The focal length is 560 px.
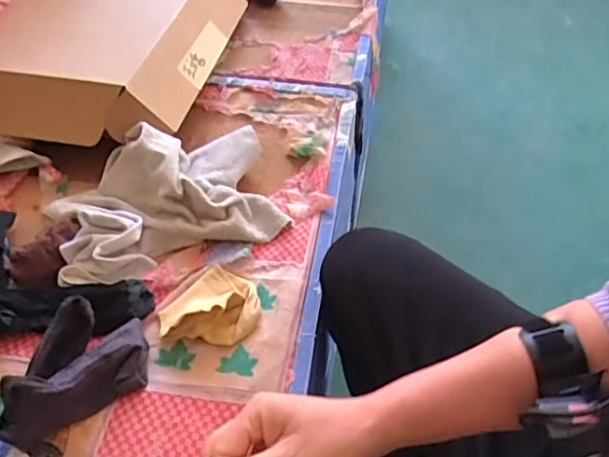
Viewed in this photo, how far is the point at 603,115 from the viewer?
5.097ft

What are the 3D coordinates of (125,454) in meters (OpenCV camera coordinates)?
(-0.169, 0.214, 0.542)

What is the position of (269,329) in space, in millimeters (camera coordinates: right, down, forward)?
(-38, 110, 616)

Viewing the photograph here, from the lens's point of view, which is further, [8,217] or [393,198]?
[393,198]

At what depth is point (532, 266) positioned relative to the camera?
1.371m

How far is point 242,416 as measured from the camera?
37.6 centimetres

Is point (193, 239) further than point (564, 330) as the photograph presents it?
Yes

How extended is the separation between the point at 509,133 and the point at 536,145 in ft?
0.275

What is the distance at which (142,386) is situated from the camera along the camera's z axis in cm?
58.4

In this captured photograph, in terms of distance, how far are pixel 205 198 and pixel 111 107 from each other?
7.65 inches

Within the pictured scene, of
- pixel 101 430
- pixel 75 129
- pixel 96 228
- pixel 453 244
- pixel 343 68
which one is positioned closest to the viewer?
pixel 101 430

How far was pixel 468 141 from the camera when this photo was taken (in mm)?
1576

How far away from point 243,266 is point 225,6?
0.501 meters

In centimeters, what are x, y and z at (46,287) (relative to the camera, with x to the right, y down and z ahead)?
(-28.5, 6.5, 63.8)

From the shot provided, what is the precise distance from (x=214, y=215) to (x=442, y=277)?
0.281 m

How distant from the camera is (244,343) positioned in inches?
24.00

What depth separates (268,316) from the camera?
63.1 centimetres

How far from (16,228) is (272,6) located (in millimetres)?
584

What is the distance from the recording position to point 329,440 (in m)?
0.363

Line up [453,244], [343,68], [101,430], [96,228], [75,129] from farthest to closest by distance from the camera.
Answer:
[453,244], [343,68], [75,129], [96,228], [101,430]

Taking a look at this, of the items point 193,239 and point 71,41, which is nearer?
point 193,239

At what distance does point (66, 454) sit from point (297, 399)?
0.968ft

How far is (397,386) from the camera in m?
0.394
